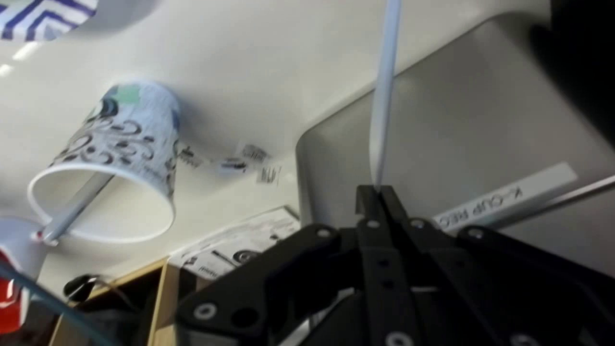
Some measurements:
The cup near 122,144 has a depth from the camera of 0.230 m.
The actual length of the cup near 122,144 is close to 0.112 m.
